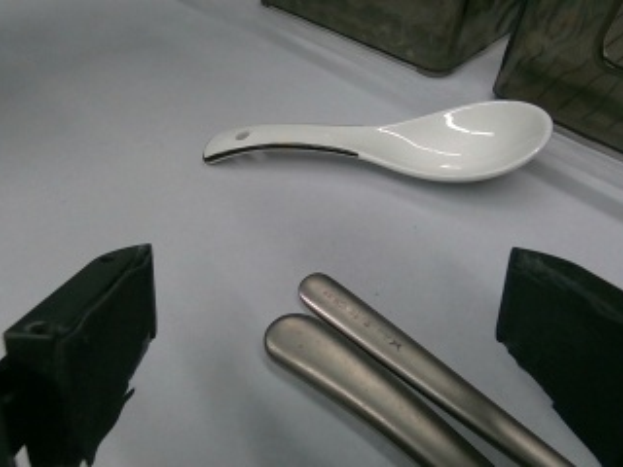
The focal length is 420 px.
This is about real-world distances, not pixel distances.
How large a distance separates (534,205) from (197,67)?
18.4 cm

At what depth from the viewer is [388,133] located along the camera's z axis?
0.172m

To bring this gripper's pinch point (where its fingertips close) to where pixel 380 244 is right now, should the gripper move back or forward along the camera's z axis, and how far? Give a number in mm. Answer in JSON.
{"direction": "forward", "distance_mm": 39}

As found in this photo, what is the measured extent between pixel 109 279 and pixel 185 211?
0.101 m

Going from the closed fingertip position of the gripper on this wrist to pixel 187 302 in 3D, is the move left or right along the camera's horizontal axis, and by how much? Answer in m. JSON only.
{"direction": "left", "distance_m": 0.043}

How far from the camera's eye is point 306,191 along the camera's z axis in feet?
0.557

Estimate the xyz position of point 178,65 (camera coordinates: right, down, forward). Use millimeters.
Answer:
(-77, -97, 238)

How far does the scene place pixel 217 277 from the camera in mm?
145

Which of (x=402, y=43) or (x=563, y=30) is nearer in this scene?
(x=563, y=30)

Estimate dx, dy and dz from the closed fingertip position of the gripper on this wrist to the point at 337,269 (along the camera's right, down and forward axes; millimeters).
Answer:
(7, 4, 33)

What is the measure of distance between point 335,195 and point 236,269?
5.0 centimetres

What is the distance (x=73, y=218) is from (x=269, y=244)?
3.29 inches

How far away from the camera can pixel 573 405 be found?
75 millimetres

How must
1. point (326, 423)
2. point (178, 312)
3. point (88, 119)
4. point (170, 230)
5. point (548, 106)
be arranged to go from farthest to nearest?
point (88, 119)
point (548, 106)
point (170, 230)
point (178, 312)
point (326, 423)

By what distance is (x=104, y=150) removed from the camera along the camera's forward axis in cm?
19.2

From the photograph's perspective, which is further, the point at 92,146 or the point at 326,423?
the point at 92,146

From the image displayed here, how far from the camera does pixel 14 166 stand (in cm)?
18.8

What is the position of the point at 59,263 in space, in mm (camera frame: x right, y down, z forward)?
(-94, 11, 151)

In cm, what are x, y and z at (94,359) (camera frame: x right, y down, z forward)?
(-3.3, 1.9, 6.1)

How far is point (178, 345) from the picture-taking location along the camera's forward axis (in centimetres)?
13.0

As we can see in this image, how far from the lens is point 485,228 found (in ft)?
0.507

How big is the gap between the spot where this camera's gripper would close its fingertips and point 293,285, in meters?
0.032

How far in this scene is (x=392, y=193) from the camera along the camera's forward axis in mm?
167

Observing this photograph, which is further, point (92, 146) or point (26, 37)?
point (26, 37)

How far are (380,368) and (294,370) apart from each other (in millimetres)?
24

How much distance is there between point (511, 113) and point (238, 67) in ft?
0.467

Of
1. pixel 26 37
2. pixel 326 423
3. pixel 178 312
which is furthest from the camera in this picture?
pixel 26 37
